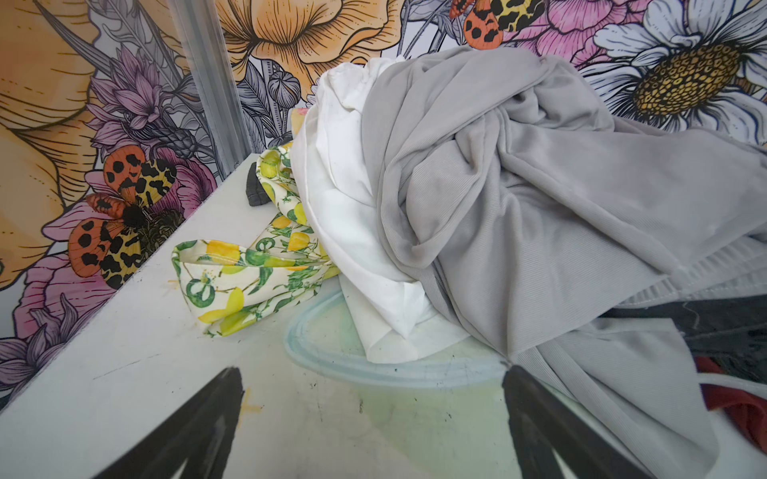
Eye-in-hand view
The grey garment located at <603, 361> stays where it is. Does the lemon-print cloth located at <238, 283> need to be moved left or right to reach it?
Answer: Right.
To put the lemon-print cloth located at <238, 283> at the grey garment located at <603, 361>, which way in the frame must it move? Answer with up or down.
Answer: Down.
